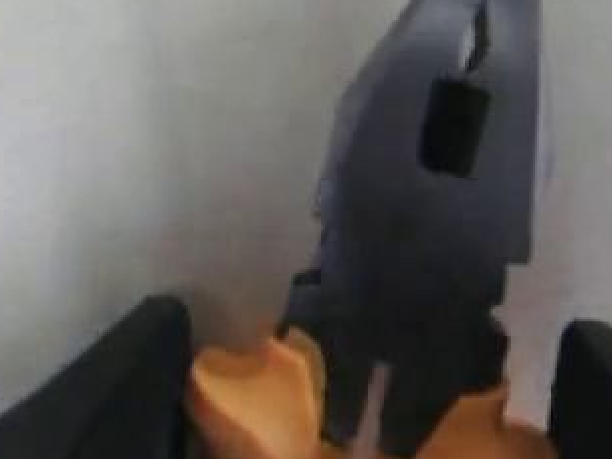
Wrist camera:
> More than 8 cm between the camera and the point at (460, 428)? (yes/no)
yes
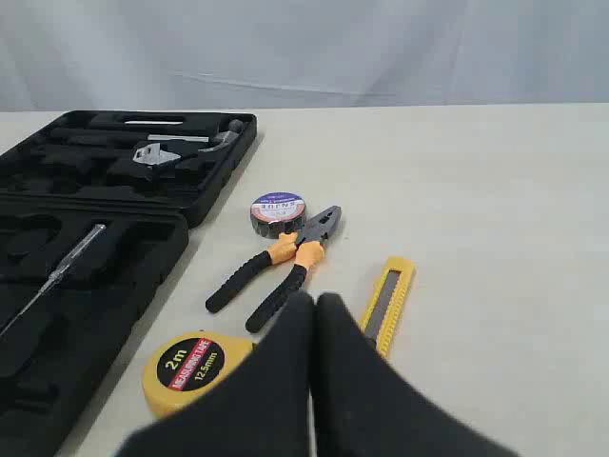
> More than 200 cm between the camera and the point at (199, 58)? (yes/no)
no
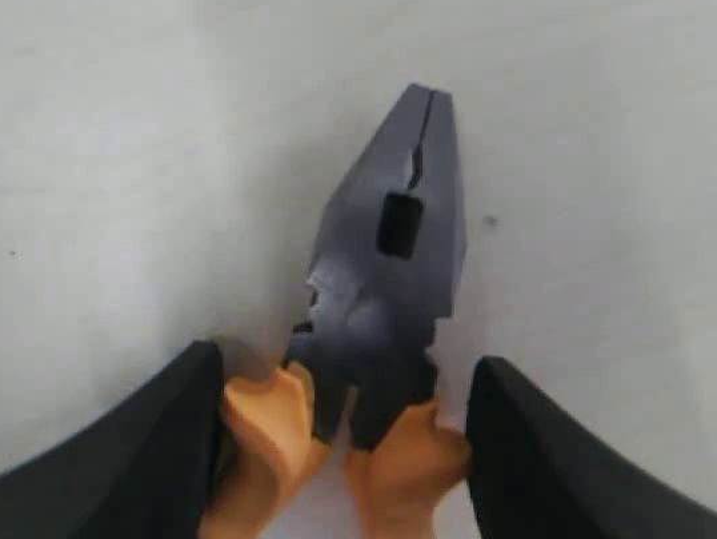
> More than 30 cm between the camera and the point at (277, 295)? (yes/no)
no
